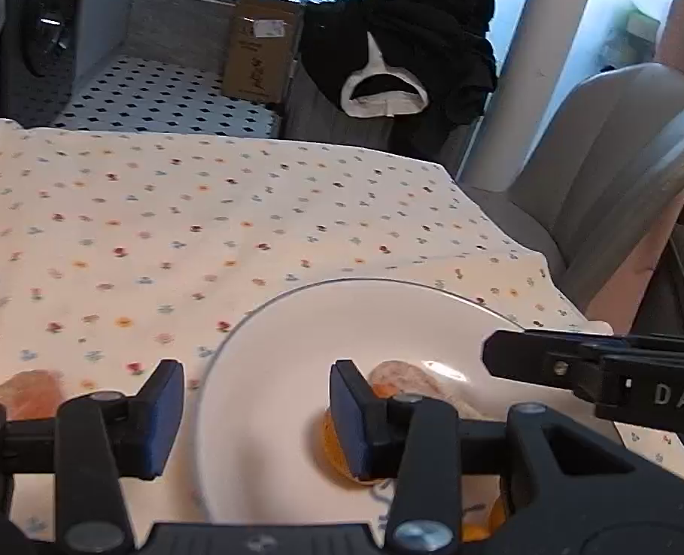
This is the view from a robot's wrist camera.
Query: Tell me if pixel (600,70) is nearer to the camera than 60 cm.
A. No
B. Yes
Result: A
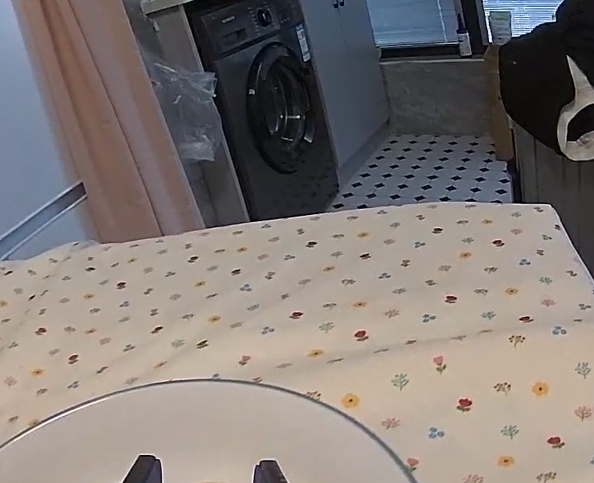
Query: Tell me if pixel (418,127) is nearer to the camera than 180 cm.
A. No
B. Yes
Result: A
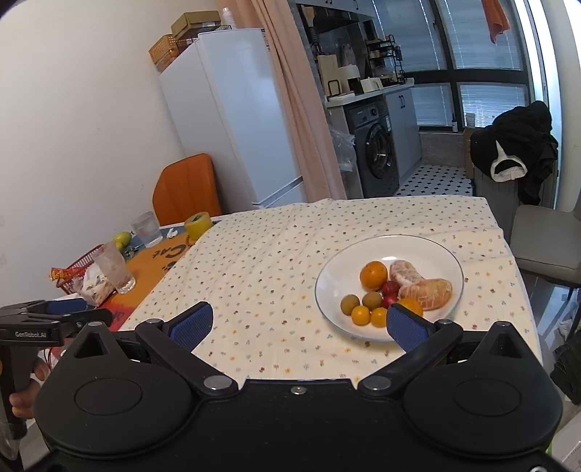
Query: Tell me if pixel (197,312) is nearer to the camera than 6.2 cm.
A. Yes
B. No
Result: B
